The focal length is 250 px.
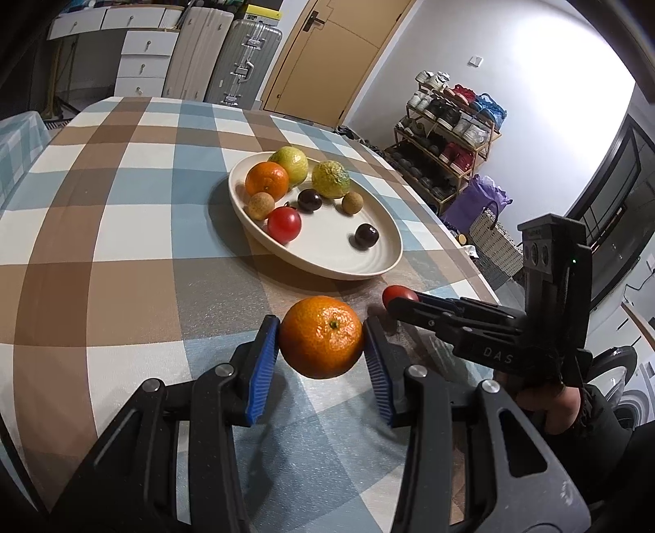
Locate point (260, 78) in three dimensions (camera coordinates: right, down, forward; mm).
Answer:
(-410, -1219, 1384)

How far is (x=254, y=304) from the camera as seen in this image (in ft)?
0.564

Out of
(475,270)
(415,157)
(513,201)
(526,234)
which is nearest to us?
(526,234)

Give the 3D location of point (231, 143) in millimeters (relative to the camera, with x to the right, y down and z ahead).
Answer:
(-130, -165, 325)

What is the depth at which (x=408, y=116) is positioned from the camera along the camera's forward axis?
5.627 ft

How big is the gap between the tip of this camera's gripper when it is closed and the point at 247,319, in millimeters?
59

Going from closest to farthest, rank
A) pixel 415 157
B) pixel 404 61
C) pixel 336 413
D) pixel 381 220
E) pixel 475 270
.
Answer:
pixel 336 413 < pixel 381 220 < pixel 475 270 < pixel 415 157 < pixel 404 61

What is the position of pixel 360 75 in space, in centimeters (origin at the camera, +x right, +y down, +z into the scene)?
(43.3, -194.4, 218.0)

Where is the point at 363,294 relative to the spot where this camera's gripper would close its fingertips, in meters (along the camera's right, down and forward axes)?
(0.040, 0.000, 0.100)

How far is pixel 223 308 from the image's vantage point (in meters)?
0.159

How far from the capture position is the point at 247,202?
0.240 metres

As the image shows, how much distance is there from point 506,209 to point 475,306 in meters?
1.707

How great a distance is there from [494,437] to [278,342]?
0.098 metres

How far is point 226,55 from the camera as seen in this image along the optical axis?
1132 mm

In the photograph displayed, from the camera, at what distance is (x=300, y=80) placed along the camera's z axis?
2003 mm

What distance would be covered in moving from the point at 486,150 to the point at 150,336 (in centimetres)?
191.6

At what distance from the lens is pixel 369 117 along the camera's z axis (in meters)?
2.371

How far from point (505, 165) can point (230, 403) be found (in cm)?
198.6

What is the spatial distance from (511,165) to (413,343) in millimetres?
1827

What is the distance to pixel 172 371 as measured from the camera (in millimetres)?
114

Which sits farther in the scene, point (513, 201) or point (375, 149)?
point (375, 149)

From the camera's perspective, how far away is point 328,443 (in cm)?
12.3

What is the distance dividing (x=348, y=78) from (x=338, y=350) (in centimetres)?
282.7

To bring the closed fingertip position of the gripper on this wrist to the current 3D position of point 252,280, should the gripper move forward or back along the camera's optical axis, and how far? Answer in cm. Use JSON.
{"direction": "forward", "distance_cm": 5.5}

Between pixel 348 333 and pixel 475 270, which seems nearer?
pixel 348 333

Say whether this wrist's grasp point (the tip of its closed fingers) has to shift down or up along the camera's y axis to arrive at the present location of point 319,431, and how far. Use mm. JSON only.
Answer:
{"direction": "down", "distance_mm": 72}

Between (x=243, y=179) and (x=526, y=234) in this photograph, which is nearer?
(x=526, y=234)
